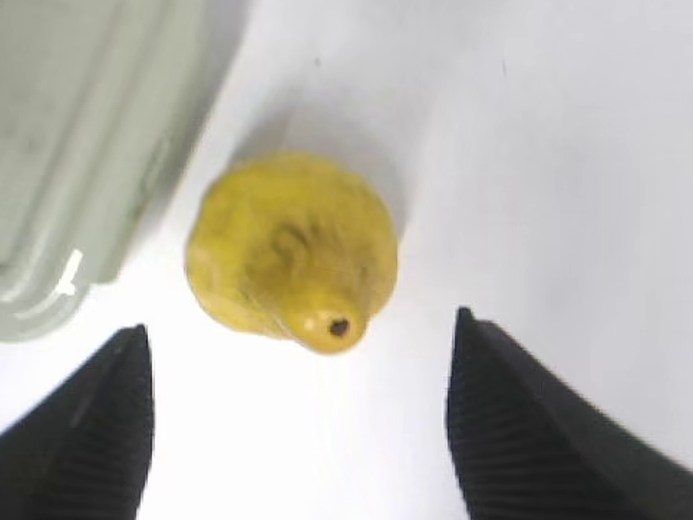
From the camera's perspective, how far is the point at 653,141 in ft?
0.91

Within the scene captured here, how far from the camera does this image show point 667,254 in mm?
281

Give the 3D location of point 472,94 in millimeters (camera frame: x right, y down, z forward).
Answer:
(48, -64, 270)

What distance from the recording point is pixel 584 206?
10.91 inches

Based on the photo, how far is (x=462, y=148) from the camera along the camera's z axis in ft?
0.89

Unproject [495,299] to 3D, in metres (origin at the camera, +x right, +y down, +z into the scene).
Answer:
(0.058, 0.015, 0.280)

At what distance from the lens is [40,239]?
8.14 inches

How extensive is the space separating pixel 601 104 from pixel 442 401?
130 millimetres

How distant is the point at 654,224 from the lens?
279mm

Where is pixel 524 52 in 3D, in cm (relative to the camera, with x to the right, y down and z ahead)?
(6.8, -7.9, 26.9)

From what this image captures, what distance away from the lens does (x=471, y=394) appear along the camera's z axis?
11.0cm

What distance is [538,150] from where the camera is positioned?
0.27 metres

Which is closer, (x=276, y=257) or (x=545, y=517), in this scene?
(x=545, y=517)

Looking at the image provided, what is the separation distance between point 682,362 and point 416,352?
0.10 metres

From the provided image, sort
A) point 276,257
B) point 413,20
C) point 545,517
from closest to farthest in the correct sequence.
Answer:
point 545,517 → point 276,257 → point 413,20

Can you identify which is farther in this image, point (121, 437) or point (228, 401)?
point (228, 401)

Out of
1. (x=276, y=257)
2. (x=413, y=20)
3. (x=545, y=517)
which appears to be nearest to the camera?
(x=545, y=517)

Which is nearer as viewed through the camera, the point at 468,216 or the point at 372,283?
the point at 372,283

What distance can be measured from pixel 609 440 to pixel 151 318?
0.22 metres

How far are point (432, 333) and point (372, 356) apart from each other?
2.5 cm

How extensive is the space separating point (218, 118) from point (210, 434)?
12.4 centimetres

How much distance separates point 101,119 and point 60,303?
0.188ft

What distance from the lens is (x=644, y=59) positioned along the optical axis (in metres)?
0.27
